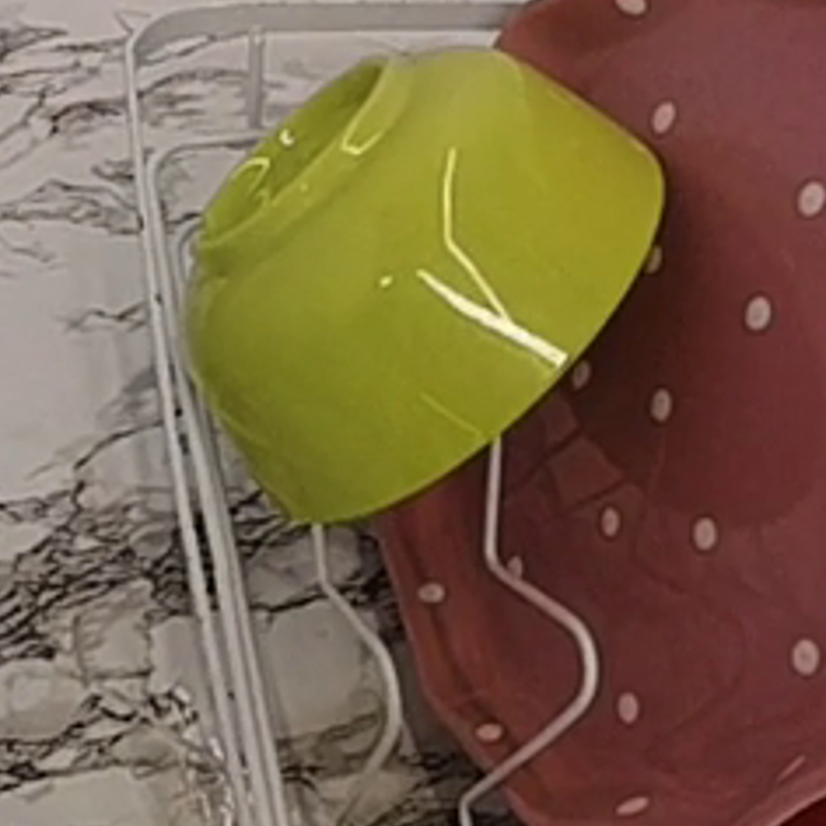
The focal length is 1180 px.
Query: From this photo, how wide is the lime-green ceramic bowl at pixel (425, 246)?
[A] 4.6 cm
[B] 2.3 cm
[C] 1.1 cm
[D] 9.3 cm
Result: D
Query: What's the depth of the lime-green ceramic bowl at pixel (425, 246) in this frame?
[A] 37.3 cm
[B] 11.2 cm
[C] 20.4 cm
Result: C
